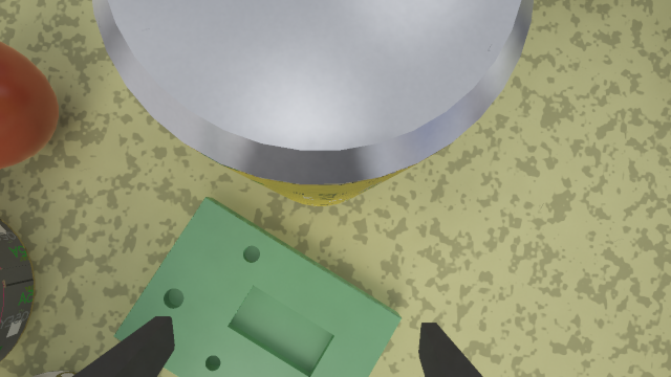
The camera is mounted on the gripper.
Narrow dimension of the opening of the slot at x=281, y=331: 2.2 cm
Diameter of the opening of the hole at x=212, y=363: 0.7 cm
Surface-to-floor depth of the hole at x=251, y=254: 0.4 cm
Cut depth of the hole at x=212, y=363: 0.5 cm
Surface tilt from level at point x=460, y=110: 45 degrees
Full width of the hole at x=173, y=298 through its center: 0.9 cm
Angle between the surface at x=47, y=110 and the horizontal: 78 degrees
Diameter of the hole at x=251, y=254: 0.8 cm
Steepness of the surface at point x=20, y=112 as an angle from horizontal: 76 degrees
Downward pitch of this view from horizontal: 85 degrees
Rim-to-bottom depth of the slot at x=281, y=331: 0.5 cm
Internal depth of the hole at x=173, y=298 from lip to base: 0.5 cm
